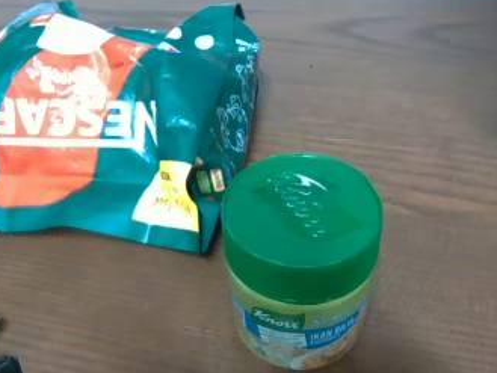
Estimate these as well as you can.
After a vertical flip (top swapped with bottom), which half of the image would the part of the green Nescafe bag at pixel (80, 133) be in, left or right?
Left.
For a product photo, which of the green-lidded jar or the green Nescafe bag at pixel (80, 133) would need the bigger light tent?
The green Nescafe bag.
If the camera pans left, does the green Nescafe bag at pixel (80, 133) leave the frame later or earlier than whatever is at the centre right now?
Later.
